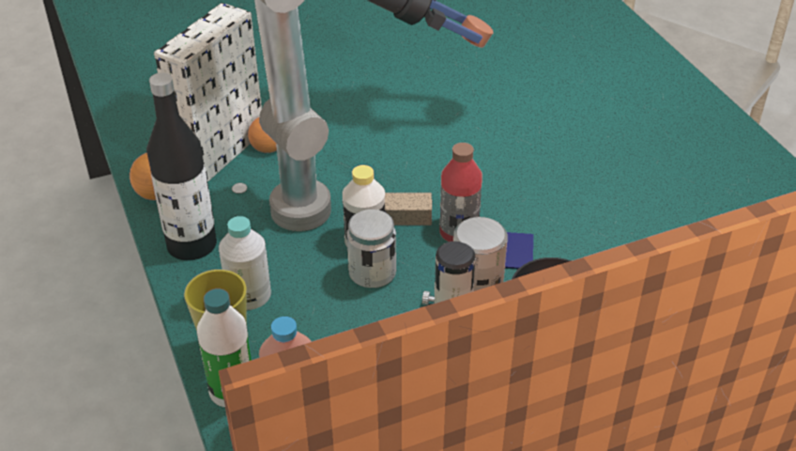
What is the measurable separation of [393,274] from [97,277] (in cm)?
132.9

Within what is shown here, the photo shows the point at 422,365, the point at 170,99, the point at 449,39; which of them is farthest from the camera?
the point at 449,39

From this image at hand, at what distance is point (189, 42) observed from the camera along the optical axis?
1591 mm

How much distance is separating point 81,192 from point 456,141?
1456 mm

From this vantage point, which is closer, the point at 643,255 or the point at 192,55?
the point at 643,255

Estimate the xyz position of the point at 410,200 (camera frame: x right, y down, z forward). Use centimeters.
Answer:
(2.0, -3.8, 163.1)

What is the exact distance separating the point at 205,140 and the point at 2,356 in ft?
3.568

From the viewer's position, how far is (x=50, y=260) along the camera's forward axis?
2.685 metres

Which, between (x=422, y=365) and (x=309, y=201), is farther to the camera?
(x=309, y=201)

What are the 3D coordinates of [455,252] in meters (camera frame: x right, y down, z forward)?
(0.077, 0.035, 1.400)

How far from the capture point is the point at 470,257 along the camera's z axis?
4.566 ft

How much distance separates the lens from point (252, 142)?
1.746 meters

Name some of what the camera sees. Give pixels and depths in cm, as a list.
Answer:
- jar (372, 248): 148.0 cm

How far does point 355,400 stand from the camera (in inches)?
31.84

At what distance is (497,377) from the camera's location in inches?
34.01

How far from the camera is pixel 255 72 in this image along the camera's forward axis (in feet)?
5.668

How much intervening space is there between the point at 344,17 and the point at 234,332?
958 millimetres

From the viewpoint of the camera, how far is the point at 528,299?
813mm
